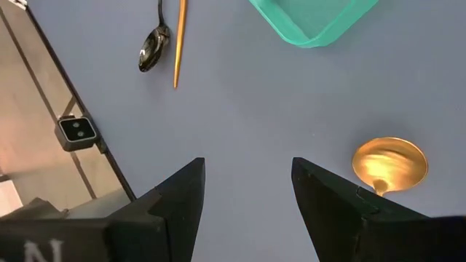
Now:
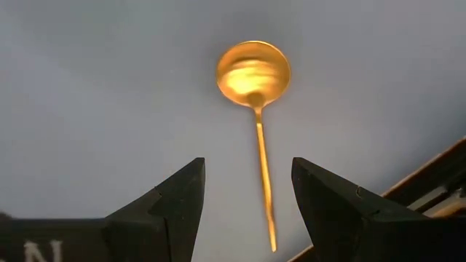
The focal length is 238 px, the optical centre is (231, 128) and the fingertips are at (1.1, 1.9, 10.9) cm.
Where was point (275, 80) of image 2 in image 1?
[408, 174]
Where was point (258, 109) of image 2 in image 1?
[380, 192]
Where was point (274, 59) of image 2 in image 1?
[415, 158]
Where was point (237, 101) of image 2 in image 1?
[363, 179]
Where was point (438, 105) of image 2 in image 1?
out of view
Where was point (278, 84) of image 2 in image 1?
[409, 178]
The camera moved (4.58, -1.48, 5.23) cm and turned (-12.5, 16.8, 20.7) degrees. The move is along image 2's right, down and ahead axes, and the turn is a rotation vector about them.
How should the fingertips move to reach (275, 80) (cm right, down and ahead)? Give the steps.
Same point in image 1: (408, 174)
Lens distortion: small, but the point shifts too little to triangulate reliably
Depth by eye ≈ 15.5 cm
Right of the camera = (x - centre x) * depth / focal length = (275 - 231) * 15.5 / 238 = 2.9 cm
Down from the camera = (y - centre y) * depth / focal length = (80 - 128) * 15.5 / 238 = -3.1 cm
Offset = (right, down, depth) - fingertips = (2.9, -3.1, 15.5) - (1.1, 1.9, 10.9) = (1.8, -5.0, 4.6) cm
Would closing now pinch that exact spot? no
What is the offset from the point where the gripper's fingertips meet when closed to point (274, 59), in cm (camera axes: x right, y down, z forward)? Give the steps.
Same point in image 1: (415, 158)
Lens distortion: small
With the camera's turn undone = (415, 158) rotated by (12.5, -16.8, -20.7) degrees = (316, 59)
Parallax in x = 316 - 274 = 42 px
Pixels from centre = 316 - 231 = 85 px
Depth = (focal length * move right - pixels from centre * move ahead) / parallax = (238 * 4.58 - 85 * 5.23) / 42 = (1090.04 - 444.55) / 42 = 645.49 / 42 = 15.4 cm
Right of the camera = (x - centre x) * depth / focal length = (274 - 231) * 15.4 / 238 = 2.8 cm
Down from the camera = (y - centre y) * depth / focal length = (59 - 128) * 15.4 / 238 = -4.5 cm
Offset = (right, down, depth) - fingertips = (2.8, -4.5, 15.4) - (1.1, 1.9, 10.9) = (1.7, -6.4, 4.5) cm
Would closing now pinch that exact spot? no
